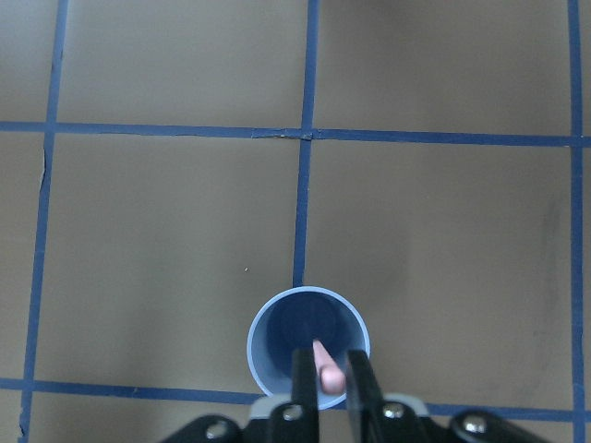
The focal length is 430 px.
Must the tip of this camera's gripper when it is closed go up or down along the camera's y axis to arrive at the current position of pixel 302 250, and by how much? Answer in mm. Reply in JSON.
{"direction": "up", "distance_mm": 32}

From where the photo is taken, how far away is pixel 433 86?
0.390 meters

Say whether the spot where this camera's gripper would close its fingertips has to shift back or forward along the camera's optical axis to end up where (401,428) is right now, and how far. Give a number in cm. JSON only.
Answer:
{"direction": "back", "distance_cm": 5.4}

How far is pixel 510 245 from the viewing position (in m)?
0.374

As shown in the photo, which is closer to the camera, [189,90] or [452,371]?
[452,371]

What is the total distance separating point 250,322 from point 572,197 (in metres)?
0.304

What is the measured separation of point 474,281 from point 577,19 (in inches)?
10.16

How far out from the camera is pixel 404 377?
0.369 m

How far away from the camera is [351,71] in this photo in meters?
0.394

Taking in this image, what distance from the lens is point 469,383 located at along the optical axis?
366mm

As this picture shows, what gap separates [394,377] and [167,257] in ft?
0.741

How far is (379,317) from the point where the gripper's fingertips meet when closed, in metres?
0.224

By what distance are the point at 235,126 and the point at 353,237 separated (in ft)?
0.486

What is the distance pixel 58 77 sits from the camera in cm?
40.8

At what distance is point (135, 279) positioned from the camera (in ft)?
1.274

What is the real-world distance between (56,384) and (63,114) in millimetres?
248

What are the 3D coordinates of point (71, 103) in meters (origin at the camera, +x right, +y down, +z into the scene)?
(-0.213, -0.111, 0.405)

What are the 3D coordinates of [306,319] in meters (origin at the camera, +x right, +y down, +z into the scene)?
(0.008, 0.086, 0.376)

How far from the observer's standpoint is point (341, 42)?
15.62 inches

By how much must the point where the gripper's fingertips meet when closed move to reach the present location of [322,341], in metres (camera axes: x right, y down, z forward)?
(0.010, 0.046, 0.213)

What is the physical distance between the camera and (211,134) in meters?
0.396

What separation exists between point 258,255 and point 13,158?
25.0cm

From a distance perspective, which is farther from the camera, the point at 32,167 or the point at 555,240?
the point at 32,167

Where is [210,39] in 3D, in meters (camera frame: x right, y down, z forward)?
(-0.082, -0.171, 0.403)
